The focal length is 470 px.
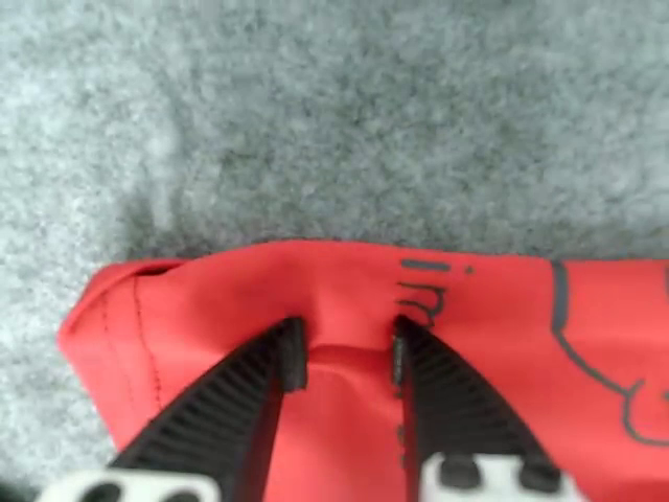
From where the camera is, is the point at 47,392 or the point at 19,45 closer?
the point at 19,45

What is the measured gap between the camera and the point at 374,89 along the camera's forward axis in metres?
0.095

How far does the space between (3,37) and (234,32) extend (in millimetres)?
44

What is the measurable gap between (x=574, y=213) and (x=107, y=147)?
10.4cm

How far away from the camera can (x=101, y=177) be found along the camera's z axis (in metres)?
0.102

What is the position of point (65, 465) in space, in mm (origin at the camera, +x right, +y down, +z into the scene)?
(-79, 63, 139)

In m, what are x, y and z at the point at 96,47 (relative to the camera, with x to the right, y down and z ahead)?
(-0.045, -0.039, 0.091)

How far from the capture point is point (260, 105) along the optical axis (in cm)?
9.6

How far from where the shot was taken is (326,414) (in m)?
0.128

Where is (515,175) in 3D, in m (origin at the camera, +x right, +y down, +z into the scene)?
(0.040, -0.017, 0.104)

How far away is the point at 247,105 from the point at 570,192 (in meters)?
0.073

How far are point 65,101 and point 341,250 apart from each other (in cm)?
6.5

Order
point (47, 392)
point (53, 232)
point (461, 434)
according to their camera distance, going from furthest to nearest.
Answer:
point (47, 392)
point (53, 232)
point (461, 434)

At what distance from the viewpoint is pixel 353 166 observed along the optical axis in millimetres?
102

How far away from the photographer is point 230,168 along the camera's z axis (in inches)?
4.01

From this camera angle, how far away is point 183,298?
107mm

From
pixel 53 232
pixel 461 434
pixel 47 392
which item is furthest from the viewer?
pixel 47 392

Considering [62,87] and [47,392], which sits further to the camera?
[47,392]

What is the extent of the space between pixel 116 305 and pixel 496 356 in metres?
0.093

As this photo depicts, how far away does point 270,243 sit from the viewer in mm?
108

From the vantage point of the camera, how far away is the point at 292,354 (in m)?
0.115

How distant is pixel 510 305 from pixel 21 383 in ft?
0.422

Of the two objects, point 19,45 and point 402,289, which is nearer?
point 19,45
